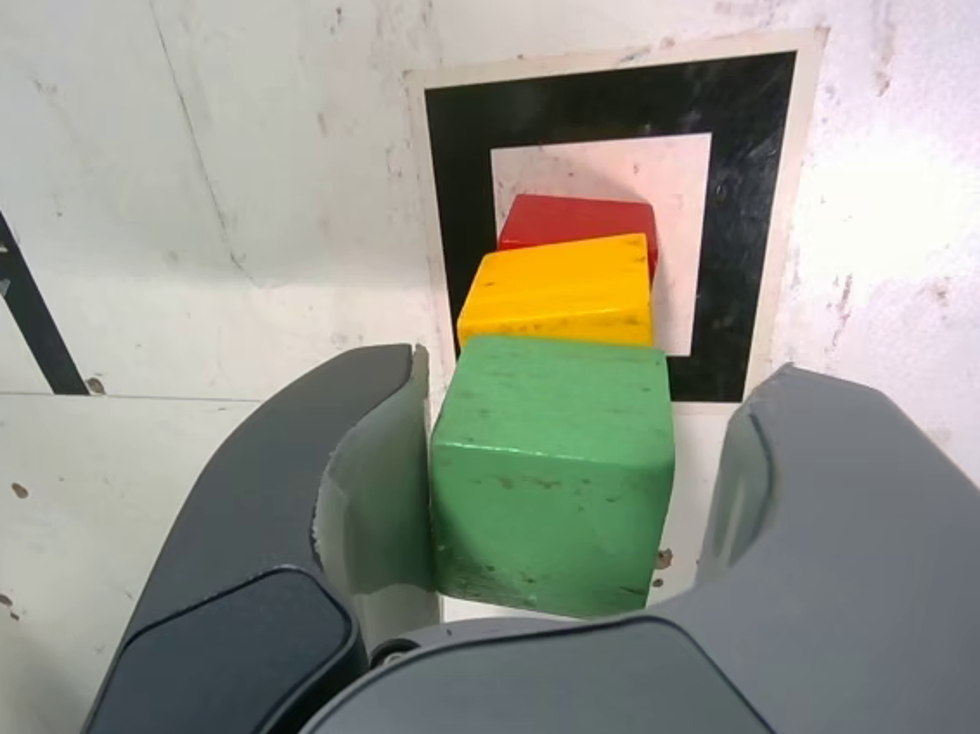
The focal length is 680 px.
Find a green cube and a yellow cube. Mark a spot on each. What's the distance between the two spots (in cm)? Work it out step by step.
Green cube: pixel (551, 466), depth ≈ 10.3 cm
Yellow cube: pixel (582, 289), depth ≈ 14.3 cm
Difference across the image ≈ 3.7 cm
Depth difference = 14.3 − 10.3 = 4.0 cm
Straight-line distance = √(difference across the image² + depth difference²) = √(3.7² + 4.0²) = 5.4 cm
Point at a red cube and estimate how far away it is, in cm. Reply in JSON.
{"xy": [539, 220], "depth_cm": 18.6}
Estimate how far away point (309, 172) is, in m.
0.218
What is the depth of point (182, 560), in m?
0.079
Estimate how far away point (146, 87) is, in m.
0.215
